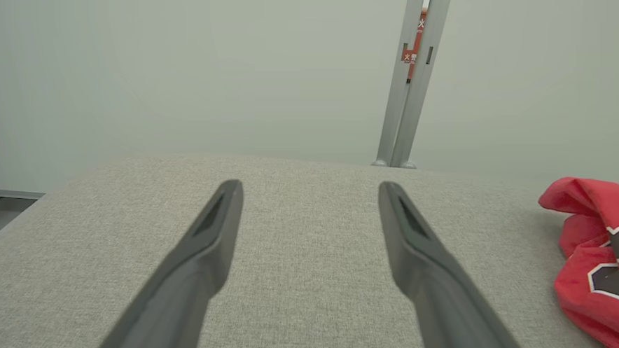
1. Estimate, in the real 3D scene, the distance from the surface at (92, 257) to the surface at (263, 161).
23.6 centimeters.
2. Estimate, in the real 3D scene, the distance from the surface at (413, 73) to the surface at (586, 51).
35.0 centimeters.
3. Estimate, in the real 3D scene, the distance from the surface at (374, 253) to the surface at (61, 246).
27.7 centimeters.
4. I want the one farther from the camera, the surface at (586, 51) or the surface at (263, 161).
The surface at (586, 51).
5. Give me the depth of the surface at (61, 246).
29.1 centimeters.
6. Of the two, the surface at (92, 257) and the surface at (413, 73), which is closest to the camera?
The surface at (92, 257).
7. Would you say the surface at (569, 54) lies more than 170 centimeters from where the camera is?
No.
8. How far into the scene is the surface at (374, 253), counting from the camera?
30.7 centimeters.
